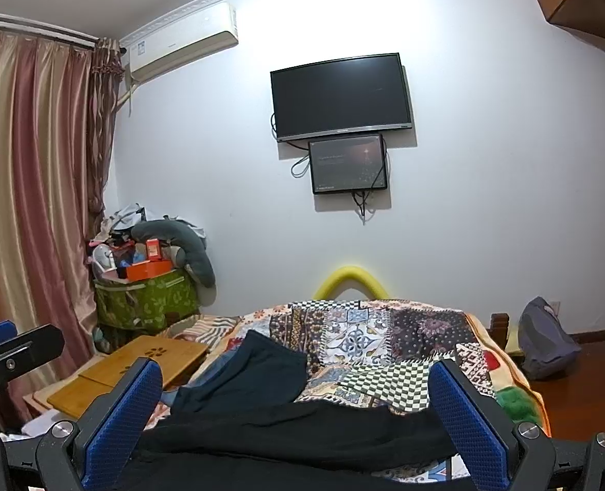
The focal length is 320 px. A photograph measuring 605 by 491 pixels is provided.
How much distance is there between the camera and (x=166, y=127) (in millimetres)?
1933

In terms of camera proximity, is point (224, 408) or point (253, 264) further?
point (253, 264)

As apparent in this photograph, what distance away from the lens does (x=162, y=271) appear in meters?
1.717

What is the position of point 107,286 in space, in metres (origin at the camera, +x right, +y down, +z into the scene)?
(-1.191, 0.229, 1.678)

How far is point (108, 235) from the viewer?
1868 mm

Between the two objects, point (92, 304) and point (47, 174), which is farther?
point (92, 304)

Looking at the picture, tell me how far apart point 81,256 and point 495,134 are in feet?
8.393

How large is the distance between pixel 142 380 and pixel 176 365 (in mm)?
922

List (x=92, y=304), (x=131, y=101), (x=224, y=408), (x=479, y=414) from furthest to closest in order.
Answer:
(x=131, y=101), (x=92, y=304), (x=224, y=408), (x=479, y=414)

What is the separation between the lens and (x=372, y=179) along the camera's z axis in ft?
5.187

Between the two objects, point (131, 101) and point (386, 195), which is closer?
point (386, 195)

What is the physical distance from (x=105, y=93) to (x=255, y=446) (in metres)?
2.484

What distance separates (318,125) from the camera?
1615mm

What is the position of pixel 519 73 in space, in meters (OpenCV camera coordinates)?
(1.232, -1.015, 1.302)

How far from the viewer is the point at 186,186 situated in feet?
6.393

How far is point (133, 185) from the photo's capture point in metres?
2.069

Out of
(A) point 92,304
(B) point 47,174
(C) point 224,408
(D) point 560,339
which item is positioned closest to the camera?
(C) point 224,408

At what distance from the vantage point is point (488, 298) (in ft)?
5.150

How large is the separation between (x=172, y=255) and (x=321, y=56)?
1.461 metres

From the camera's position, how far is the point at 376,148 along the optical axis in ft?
5.078

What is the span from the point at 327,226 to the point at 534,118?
4.560 feet

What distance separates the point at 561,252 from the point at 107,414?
2.050 m

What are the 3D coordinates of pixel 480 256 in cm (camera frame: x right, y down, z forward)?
(97.2, 4.0, 155.1)
